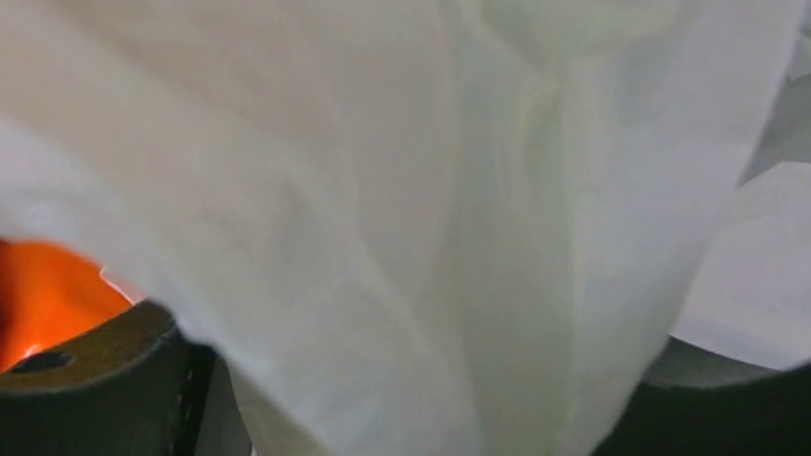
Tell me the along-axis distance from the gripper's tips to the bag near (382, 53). 6.8cm more.
